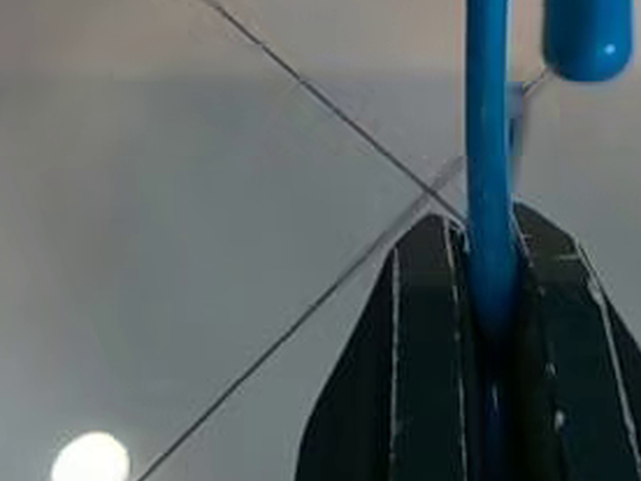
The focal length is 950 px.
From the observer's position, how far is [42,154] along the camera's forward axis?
2.821ft

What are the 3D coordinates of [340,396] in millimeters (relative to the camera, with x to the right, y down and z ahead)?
(2, 13, 80)

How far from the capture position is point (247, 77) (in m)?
0.862

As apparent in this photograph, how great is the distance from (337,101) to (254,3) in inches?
5.13

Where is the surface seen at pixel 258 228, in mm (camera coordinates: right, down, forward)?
(-52, -11, 827)

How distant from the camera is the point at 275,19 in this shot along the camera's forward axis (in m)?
0.877

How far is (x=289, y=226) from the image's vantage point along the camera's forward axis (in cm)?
82.5

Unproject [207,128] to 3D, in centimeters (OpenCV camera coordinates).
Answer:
(-10.0, -10.0, 85.2)

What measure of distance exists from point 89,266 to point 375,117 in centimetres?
27.6

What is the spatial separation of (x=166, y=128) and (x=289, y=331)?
0.215 meters

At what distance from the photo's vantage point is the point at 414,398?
0.242ft

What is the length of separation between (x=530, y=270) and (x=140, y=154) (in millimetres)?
793

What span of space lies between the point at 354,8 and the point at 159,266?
29.4 cm

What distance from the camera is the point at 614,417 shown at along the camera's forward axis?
0.234 feet

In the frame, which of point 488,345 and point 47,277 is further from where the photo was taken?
point 47,277

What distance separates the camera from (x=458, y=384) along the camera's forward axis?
0.075 meters

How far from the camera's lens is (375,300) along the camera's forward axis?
0.086 meters

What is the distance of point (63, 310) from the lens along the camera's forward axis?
827mm
